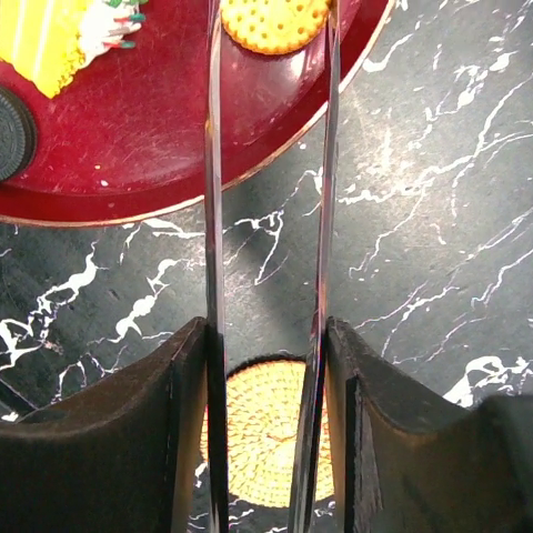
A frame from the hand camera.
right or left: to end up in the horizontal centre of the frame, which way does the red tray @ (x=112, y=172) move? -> Right.
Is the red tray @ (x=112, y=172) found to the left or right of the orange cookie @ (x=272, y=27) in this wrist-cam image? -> Left.
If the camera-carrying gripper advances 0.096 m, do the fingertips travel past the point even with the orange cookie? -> Nope.
